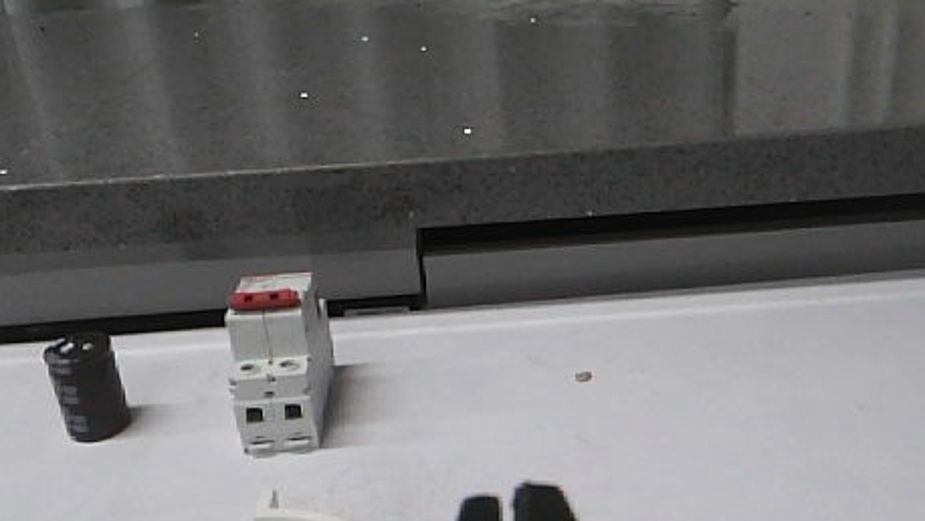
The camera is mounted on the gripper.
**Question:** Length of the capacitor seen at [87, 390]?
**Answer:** roughly 5.3 cm

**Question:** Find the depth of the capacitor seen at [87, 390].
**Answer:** roughly 48.0 cm

